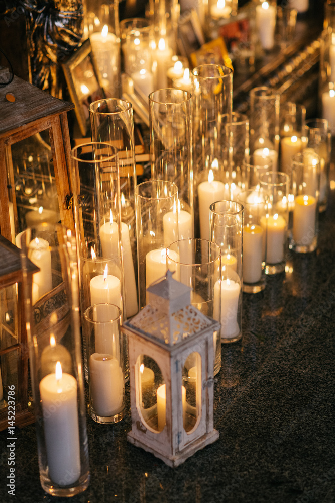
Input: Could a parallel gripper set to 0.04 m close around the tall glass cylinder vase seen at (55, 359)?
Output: No.
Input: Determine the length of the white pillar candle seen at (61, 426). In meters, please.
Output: Approx. 0.22 m.
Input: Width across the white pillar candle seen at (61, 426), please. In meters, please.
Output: Approx. 0.06 m.
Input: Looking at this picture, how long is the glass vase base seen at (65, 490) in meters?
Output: Approx. 0.08 m.
